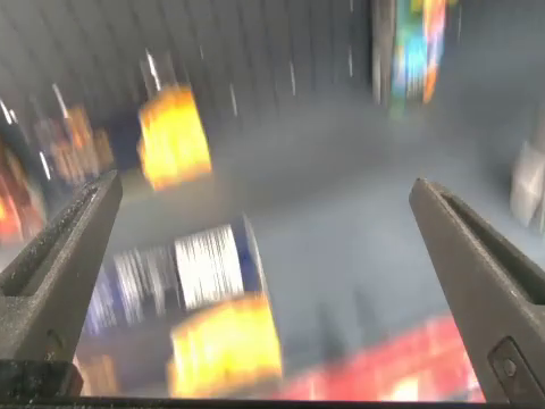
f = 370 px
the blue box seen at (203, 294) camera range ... 7.2 inches
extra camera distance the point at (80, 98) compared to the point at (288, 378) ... 3.1 inches
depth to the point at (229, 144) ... 16.8 inches
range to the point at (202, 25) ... 14.3 inches
